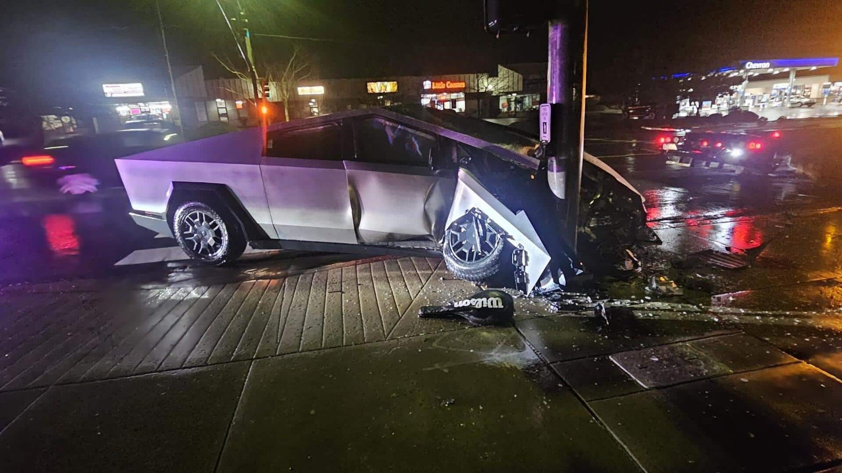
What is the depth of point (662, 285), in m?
4.430
